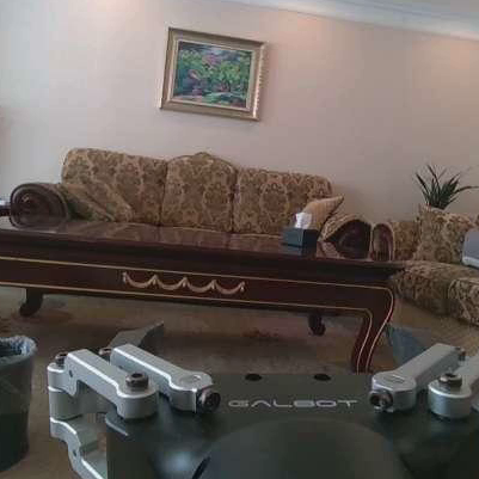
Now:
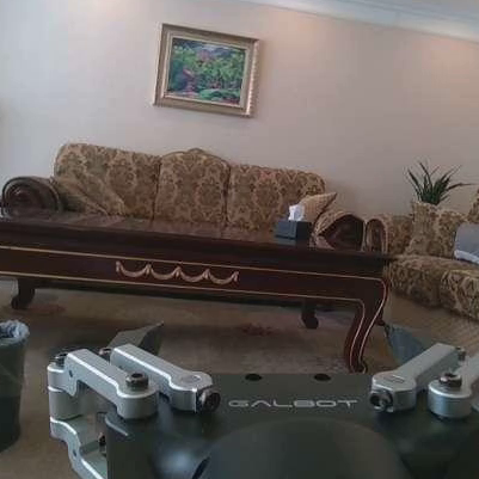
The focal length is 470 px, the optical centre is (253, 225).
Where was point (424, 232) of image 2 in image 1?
[432, 237]
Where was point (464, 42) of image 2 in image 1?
[472, 43]
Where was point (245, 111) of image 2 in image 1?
[251, 115]
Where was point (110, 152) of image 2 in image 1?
[117, 156]
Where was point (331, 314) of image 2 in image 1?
[338, 319]
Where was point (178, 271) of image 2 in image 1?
[185, 282]
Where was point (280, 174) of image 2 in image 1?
[286, 178]
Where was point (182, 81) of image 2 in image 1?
[188, 85]
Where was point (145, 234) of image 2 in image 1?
[151, 245]
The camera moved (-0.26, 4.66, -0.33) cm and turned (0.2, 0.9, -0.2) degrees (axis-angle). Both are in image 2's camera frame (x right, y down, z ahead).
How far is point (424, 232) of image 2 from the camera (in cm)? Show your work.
In image 1: (432, 237)
Lens distortion: small
Corrected for the turn = (432, 237) rotated by (-0.2, -0.9, 0.2) degrees = (424, 239)
Disparity in y = 239 − 232 = 7 px, too small to triangulate
Estimated depth ≈ 273.4 cm
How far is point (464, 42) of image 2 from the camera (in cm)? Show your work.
In image 1: (472, 43)
Lens distortion: small
Corrected for the turn = (472, 43) rotated by (-0.2, -0.9, 0.2) degrees = (463, 47)
Disparity in y = 47 − 42 = 5 px, too small to triangulate
Estimated depth ≈ 417.1 cm
